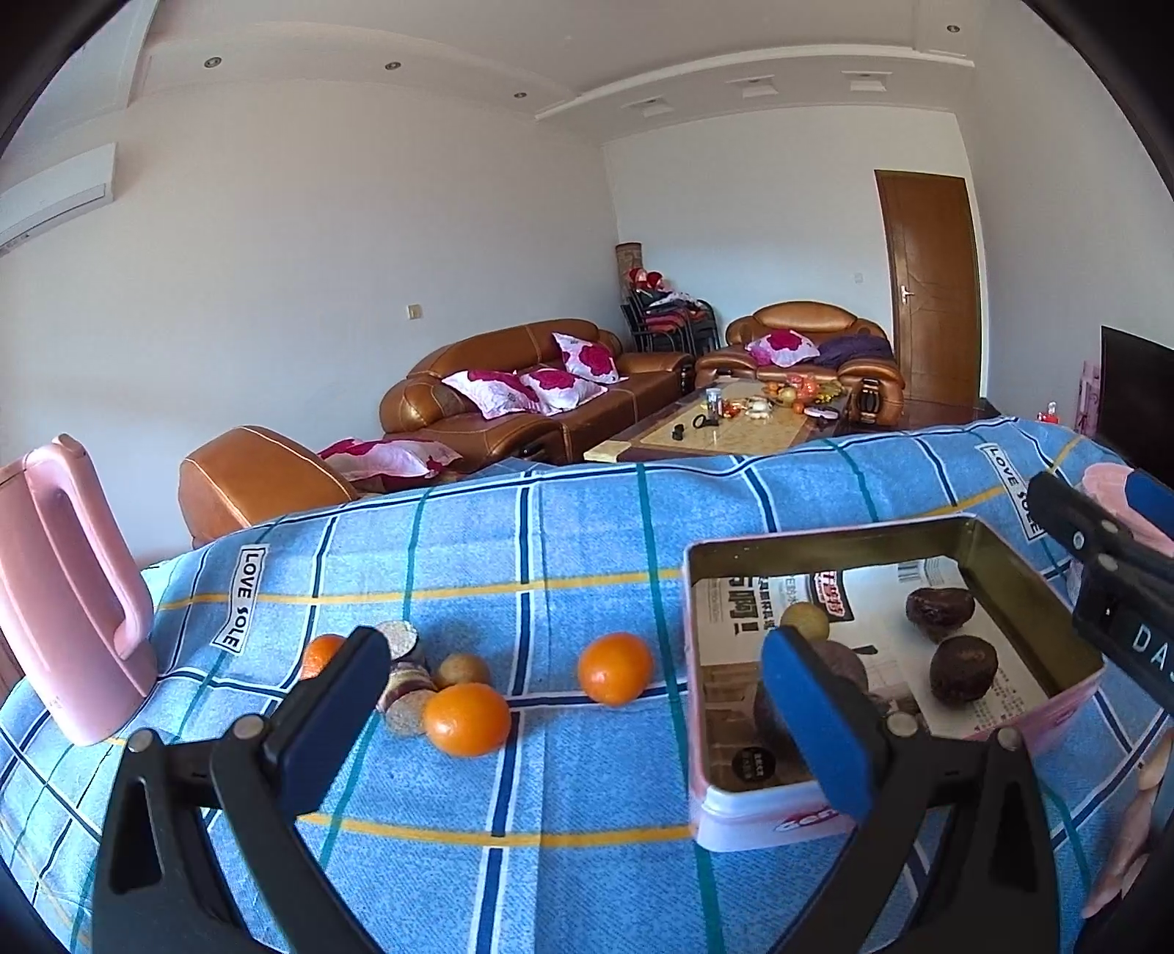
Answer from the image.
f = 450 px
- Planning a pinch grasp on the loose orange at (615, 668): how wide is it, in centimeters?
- around 3.6 centimeters
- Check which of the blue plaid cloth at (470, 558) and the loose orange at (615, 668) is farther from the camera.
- the blue plaid cloth
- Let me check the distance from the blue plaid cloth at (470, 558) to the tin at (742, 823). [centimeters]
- around 22.3 centimeters
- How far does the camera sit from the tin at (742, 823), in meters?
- around 0.108 meters
